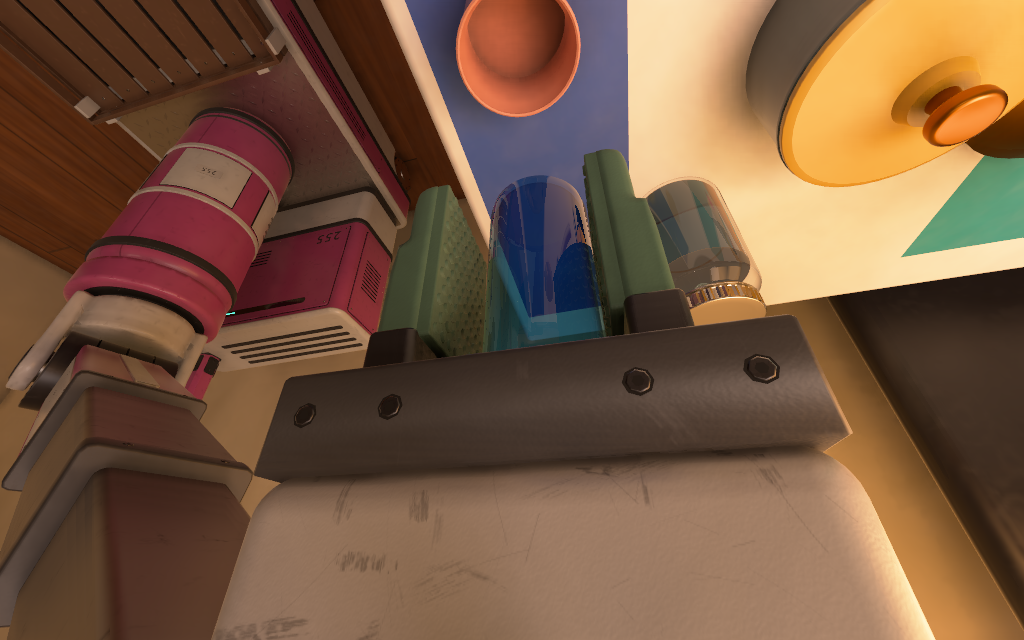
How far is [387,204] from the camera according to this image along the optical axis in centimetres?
118.4

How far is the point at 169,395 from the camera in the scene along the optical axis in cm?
39.7

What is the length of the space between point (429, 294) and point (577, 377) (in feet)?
0.146

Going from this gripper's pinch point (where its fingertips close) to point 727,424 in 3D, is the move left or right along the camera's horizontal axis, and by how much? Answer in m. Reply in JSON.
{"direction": "right", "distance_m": 0.025}

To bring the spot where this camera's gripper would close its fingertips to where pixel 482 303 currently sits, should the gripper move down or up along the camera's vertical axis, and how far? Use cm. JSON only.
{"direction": "down", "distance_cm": 2.8}

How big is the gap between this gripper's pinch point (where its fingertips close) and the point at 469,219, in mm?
1325

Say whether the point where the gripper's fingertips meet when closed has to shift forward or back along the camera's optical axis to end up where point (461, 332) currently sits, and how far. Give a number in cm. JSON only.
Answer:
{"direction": "back", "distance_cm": 1.9}

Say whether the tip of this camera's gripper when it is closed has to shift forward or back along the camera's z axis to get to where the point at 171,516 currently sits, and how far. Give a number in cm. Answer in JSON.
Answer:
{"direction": "forward", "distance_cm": 5.2}

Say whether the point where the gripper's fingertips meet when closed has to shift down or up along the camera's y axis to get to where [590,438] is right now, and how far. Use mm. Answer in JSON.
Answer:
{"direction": "down", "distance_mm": 51}

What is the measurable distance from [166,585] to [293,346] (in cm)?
96.3

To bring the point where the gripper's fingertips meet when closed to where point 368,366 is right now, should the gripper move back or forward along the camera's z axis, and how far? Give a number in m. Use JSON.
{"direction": "back", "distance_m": 0.043}

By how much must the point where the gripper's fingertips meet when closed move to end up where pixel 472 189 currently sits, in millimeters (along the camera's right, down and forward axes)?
(-48, -110, 302)

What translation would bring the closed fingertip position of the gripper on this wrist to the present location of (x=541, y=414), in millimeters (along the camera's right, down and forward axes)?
(0, 48, -64)

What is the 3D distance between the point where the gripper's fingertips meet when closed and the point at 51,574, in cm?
24.6

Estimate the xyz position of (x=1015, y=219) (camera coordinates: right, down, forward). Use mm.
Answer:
(621, -124, 484)

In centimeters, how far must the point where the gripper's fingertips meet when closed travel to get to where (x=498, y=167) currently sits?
30.8

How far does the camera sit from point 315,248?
39.78 inches

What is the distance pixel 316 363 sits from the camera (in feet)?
3.973

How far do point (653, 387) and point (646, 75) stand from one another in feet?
1.198

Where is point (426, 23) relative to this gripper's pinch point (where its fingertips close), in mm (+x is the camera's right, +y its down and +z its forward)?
(-71, -195, 175)
